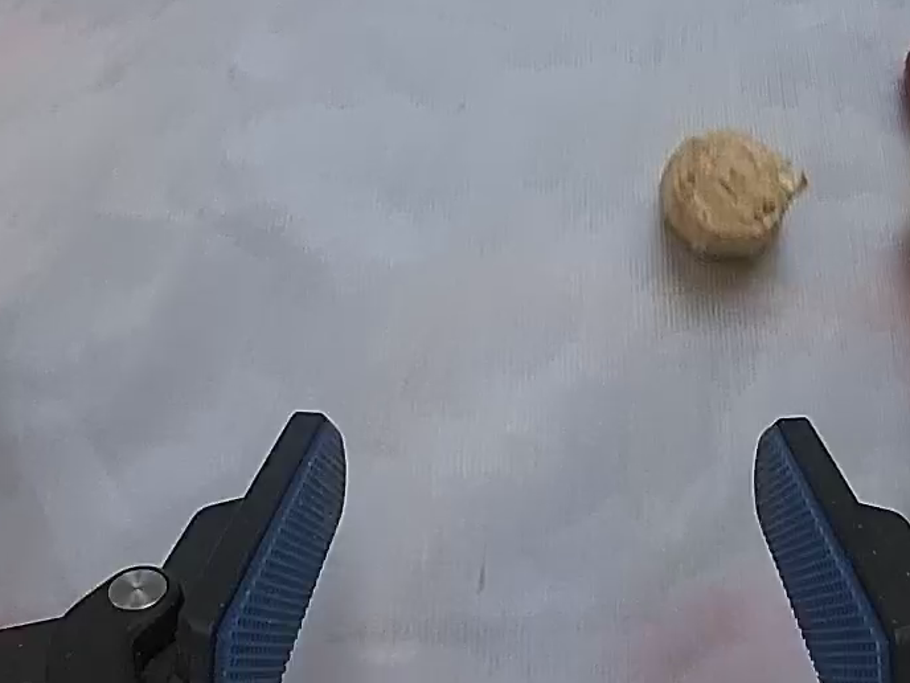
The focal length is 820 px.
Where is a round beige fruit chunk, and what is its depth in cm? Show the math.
Location: (729, 189)
Endpoints: (668, 161), (778, 228)
Size in the image = √((778 - 668)² + (228 - 161)²) = 129 px
Physical size ≈ 2.5 cm
Distance from the camera = focal length × physical size / size in the image = 820 × 2.5 / 129 = 15.9 cm
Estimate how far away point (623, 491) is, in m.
0.149
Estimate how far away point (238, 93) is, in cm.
16.7
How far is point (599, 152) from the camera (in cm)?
17.3
